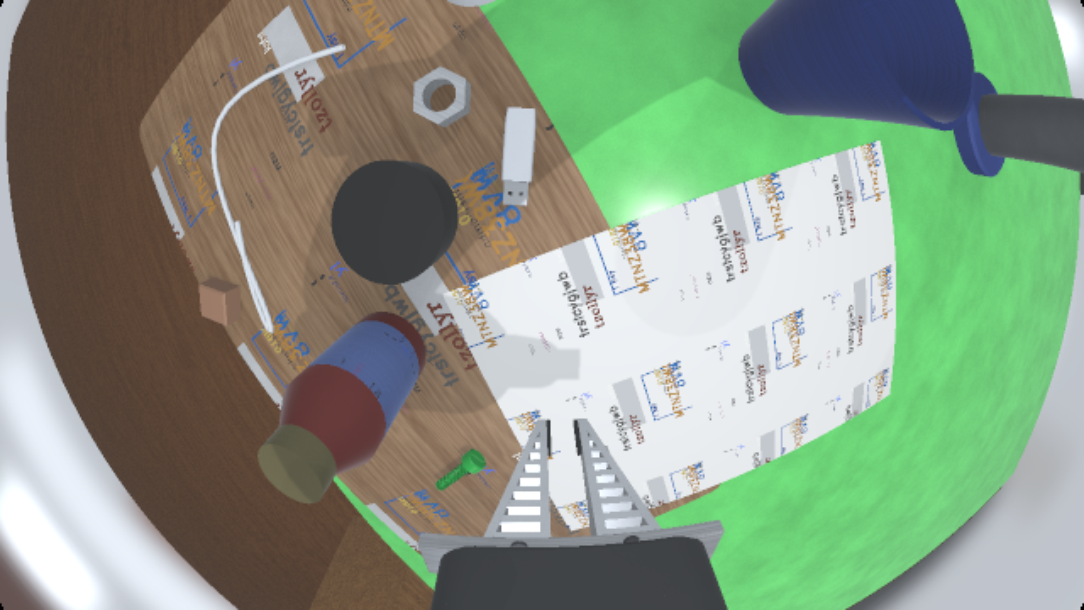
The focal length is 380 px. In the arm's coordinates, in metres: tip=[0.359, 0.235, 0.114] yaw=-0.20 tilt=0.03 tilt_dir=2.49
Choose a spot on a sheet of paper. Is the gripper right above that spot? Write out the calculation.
Sheet of paper: at (698, 329)
Spot straight below the gripper: (559, 374)
Gap right in the picture ≈ 0.081 m
Gap up in the picture ≈ 0.028 m
Picture right, in the arm's axes = (cos(yaw), sin(yaw)) = (cos(-0.20), sin(-0.20)) = (0.980, -0.199)
Picture up, in the arm's axes = (-sin(yaw), cos(yaw)) = (0.199, 0.980)
Move = gap right × picture right + gap up × picture up = 0.081 × (0.980, -0.199) + 0.028 × (0.199, 0.980) = (0.085, 0.011) m
Target = tip + move = (0.359, 0.235) + (0.085, 0.011) = (0.444, 0.246) m
Distance to move = √(0.085² + 0.011²) = 0.086 m
Lined up (within 0.02 m)? 0.086 ≥ 0.02, so no
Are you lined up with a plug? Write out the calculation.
Plug: at (517, 155)
Spot straight below the gripper: (559, 374)
Gap right in the picture ≈ -0.021 m
Gap up in the picture ≈ 0.121 m
Picture right, in the arm's axes = (cos(yaw), sin(yaw)) = (cos(-0.20), sin(-0.20)) = (0.980, -0.199)
Picture up, in the arm's axes = (-sin(yaw), cos(yaw)) = (0.199, 0.980)
Move = gap right × picture right + gap up × picture up = -0.021 × (0.980, -0.199) + 0.121 × (0.199, 0.980) = (0.003, 0.123) m
Target = tip + move = (0.359, 0.235) + (0.003, 0.123) = (0.362, 0.358) m
Distance to move = √(0.003² + 0.123²) = 0.123 m
Lined up (within 0.02 m)? 0.123 ≥ 0.02, so no
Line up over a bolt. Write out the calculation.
Bolt: at (468, 465)
Spot straight below the gripper: (559, 374)
Gap right in the picture ≈ -0.057 m
Gap up in the picture ≈ -0.061 m
Picture right, in the arm's axes = (cos(yaw), sin(yaw)) = (cos(-0.20), sin(-0.20)) = (0.980, -0.199)
Picture up, in the arm's axes = (-sin(yaw), cos(yaw)) = (0.199, 0.980)
Move = gap right × picture right + gap up × picture up = -0.057 × (0.980, -0.199) + (-0.061) × (0.199, 0.980) = (-0.068, -0.048) m
Target = tip + move = (0.359, 0.235) + (-0.068, -0.048) = (0.291, 0.187) m
Distance to move = √((-0.068)² + (-0.048)²) = 0.083 m
Lined up to begin with (within 0.02 m)? 0.083 ≥ 0.02, so no
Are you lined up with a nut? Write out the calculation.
Nut: at (431, 87)
Spot straight below the gripper: (559, 374)
Gap right in the picture ≈ -0.063 m
Gap up in the picture ≈ 0.159 m
Picture right, in the arm's axes = (cos(yaw), sin(yaw)) = (cos(-0.20), sin(-0.20)) = (0.980, -0.199)
Picture up, in the arm's axes = (-sin(yaw), cos(yaw)) = (0.199, 0.980)
Move = gap right × picture right + gap up × picture up = -0.063 × (0.980, -0.199) + 0.159 × (0.199, 0.980) = (-0.030, 0.168) m
Target = tip + move = (0.359, 0.235) + (-0.030, 0.168) = (0.329, 0.403) m
Distance to move = √((-0.030)² + 0.168²) = 0.171 m
Lined up (within 0.02 m)? 0.171 ≥ 0.02, so no
